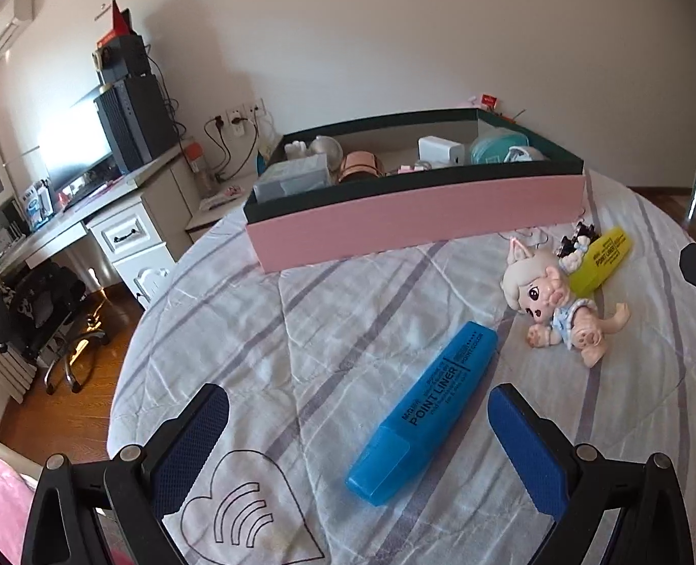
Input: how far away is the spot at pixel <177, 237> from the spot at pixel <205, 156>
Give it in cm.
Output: 46.2 cm
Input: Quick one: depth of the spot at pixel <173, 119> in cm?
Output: 112.4 cm
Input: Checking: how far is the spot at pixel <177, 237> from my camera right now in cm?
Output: 103.7 cm
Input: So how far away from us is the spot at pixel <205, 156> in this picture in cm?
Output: 125.1 cm
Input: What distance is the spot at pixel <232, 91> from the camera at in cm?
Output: 110.3 cm
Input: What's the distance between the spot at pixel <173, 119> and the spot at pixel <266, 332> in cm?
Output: 143.0 cm
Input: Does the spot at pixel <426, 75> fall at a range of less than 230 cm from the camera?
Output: yes
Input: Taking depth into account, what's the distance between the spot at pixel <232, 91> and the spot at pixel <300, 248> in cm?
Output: 127.2 cm
